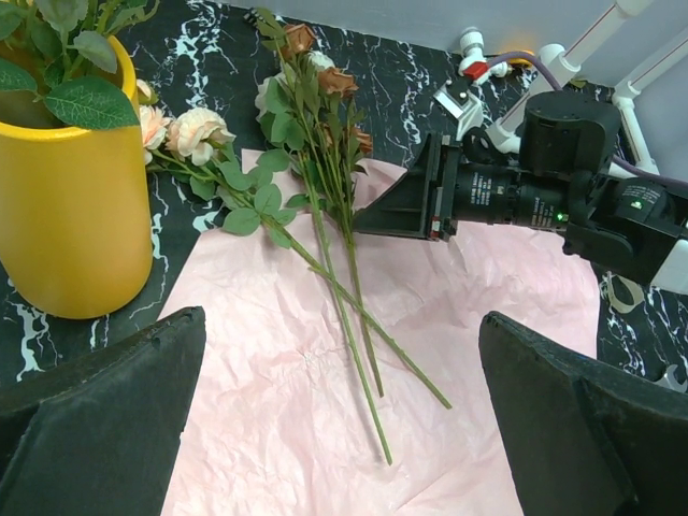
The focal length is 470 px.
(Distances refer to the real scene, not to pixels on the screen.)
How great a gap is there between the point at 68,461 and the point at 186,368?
2.19 inches

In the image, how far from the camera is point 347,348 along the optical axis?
52.1 cm

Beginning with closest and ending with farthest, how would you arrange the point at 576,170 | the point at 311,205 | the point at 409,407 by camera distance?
1. the point at 576,170
2. the point at 409,407
3. the point at 311,205

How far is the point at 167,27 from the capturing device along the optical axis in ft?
1.97

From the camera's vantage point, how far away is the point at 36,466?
0.226 feet

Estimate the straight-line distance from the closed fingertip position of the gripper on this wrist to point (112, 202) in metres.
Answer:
0.21

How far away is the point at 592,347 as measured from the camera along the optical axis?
2.167ft

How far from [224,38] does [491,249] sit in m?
0.47

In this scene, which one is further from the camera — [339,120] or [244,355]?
[339,120]

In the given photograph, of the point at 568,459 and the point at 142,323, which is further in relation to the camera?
the point at 142,323

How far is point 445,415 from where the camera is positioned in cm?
53.7

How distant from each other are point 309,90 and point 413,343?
0.32m

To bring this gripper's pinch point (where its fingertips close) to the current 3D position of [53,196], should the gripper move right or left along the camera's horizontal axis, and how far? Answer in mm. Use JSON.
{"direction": "left", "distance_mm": 160}

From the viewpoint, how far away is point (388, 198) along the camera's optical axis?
0.47m

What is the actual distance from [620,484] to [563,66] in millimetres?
624

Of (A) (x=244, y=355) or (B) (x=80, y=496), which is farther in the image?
(A) (x=244, y=355)

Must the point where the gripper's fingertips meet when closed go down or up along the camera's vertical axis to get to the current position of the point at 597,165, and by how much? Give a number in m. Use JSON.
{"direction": "up", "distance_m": 0.093}

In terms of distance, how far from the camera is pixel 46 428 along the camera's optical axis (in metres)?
0.07

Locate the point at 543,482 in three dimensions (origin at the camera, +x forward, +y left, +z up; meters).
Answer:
(0.101, -0.044, -0.050)

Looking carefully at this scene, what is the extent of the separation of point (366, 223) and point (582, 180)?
7.90 inches

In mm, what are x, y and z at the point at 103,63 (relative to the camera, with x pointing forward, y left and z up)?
(232, 120, 97)

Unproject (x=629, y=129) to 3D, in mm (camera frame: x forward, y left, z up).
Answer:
(898, -558, 251)

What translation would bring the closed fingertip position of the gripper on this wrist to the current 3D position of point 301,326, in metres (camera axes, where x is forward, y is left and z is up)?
(0.362, 0.045, -0.056)

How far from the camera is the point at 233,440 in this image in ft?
1.45

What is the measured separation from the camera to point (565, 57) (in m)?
0.57

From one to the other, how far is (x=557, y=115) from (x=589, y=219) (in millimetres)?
91

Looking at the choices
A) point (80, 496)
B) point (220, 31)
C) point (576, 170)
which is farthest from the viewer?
point (220, 31)
